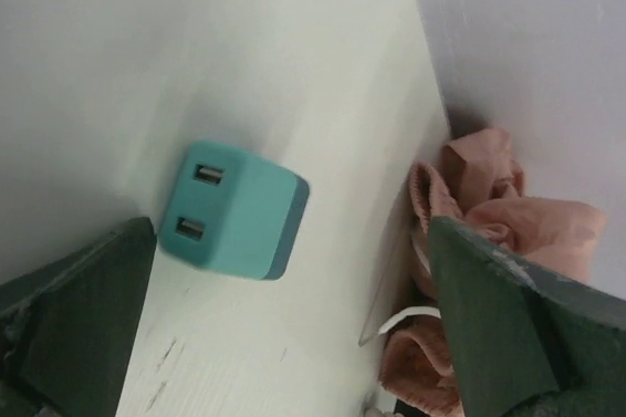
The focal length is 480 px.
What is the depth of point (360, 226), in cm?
29.2
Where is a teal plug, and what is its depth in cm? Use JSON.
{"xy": [233, 214], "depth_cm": 14.7}
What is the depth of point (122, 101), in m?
0.13
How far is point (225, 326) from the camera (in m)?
0.20
